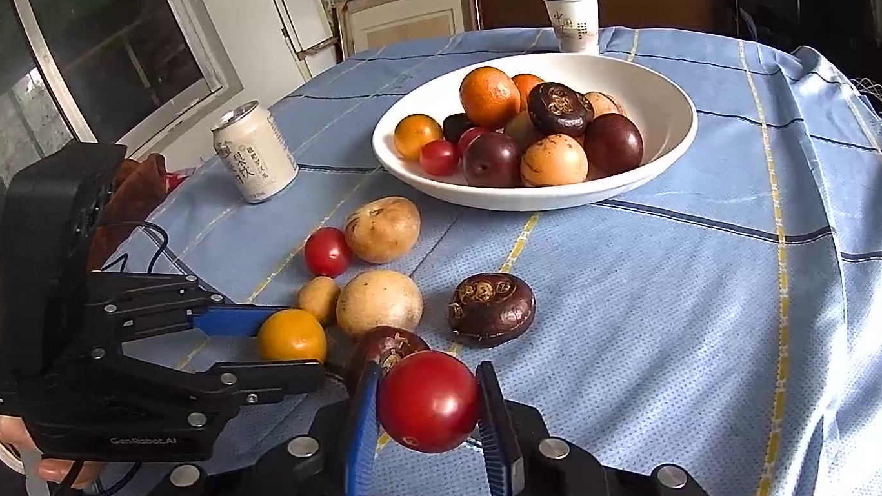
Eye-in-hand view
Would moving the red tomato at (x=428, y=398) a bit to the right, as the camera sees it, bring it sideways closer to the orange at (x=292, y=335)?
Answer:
No
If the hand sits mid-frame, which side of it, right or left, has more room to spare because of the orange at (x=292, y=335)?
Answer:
Right
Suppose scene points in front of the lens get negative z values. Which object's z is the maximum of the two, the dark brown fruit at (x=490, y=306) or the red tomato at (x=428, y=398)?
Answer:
The red tomato
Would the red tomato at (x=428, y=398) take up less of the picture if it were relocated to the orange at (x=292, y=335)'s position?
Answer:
Yes
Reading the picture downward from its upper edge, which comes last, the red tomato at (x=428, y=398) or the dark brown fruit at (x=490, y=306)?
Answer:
The red tomato
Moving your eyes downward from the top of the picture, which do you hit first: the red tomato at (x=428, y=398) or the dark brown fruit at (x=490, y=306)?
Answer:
The dark brown fruit
